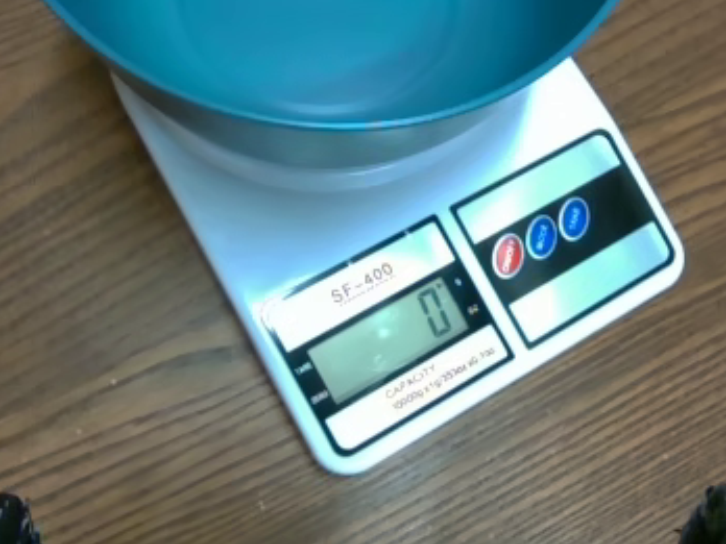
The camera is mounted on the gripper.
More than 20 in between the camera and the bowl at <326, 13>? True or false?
false
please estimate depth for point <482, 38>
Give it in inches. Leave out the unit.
8.8
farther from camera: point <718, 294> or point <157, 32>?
point <718, 294>
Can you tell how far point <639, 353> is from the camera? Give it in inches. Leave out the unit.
9.8
